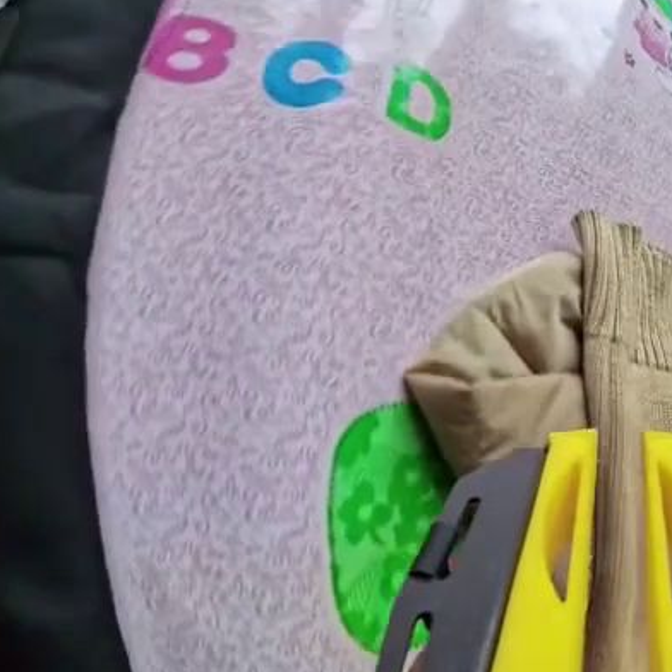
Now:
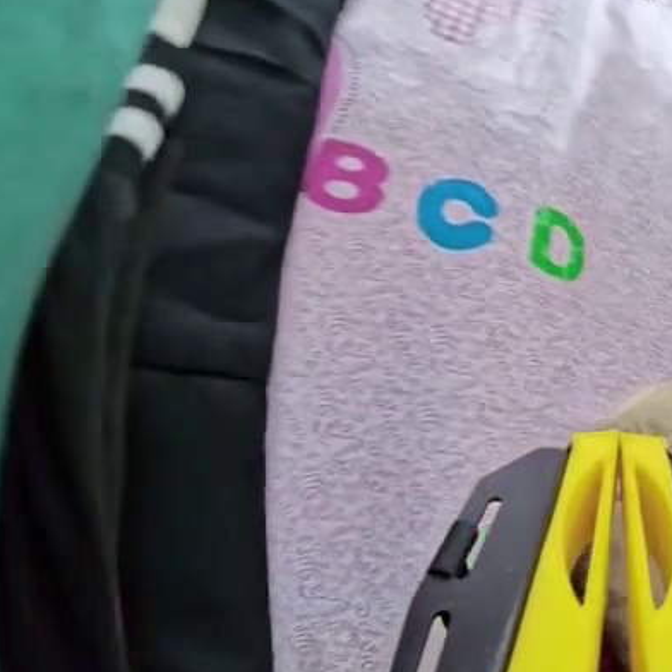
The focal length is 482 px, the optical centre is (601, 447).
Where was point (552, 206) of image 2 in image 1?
[415, 64]
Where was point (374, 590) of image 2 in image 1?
[212, 500]
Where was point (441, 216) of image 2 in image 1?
[288, 77]
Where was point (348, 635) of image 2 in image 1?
[191, 559]
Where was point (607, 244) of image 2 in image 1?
[480, 108]
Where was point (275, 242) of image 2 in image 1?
[107, 111]
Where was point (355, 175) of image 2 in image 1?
[201, 46]
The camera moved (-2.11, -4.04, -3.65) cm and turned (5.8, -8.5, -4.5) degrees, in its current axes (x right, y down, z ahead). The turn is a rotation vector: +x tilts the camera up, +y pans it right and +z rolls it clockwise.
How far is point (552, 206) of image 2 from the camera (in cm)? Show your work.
Same point in image 1: (415, 64)
Lens distortion: too large to triangulate
Depth ~ 25.2 cm
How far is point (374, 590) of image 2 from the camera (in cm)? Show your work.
Same point in image 1: (212, 500)
Lens distortion: too large to triangulate
Depth ~ 20.1 cm
